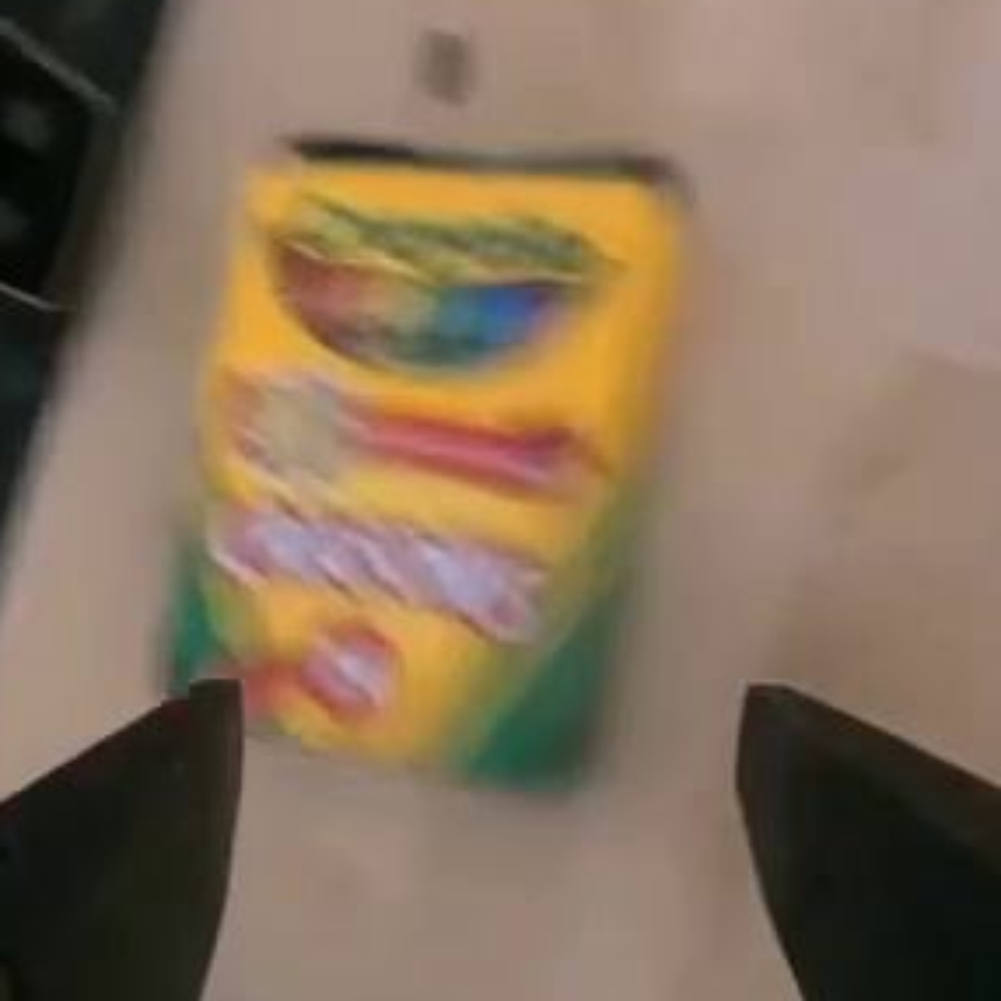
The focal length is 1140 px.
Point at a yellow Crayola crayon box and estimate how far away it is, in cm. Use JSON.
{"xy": [425, 400], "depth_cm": 18.3}
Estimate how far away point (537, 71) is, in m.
0.21
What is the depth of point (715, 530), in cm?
19.3
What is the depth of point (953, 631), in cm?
18.0
